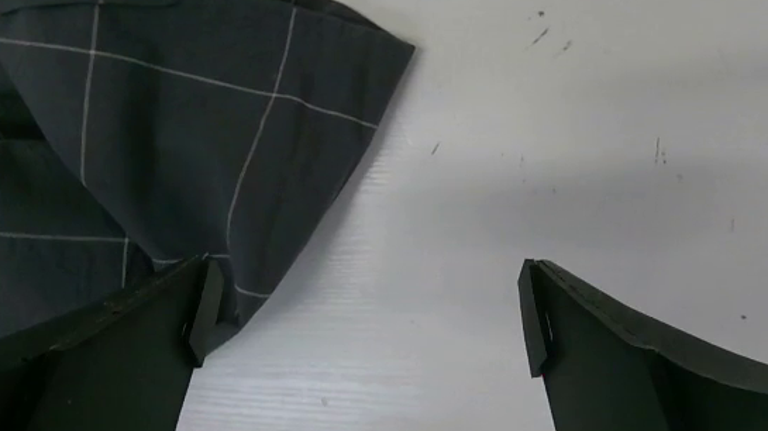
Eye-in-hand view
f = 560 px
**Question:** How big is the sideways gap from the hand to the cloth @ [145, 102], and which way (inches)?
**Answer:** 4.4in to the left

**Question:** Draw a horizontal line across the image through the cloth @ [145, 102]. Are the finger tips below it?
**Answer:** yes

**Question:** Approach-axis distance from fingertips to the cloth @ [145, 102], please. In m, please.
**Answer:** 0.122m

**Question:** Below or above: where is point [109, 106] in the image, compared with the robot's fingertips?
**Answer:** above

